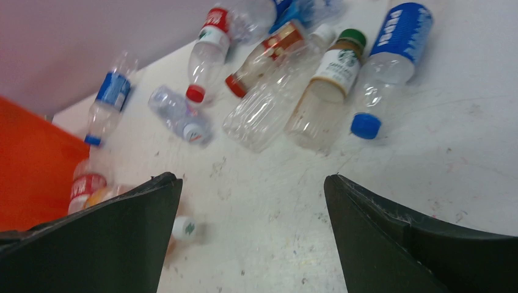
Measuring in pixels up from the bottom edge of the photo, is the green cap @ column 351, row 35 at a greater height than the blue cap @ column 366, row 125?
Yes.
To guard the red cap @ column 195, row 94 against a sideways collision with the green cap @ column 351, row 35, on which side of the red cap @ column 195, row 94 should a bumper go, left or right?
Right.
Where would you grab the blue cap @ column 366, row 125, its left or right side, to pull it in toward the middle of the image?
Left.
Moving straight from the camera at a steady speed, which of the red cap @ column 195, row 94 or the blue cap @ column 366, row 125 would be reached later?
The red cap.
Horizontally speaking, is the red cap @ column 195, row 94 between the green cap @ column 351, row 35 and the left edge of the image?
Yes.
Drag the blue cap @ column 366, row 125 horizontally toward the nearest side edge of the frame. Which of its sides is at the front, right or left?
Right.
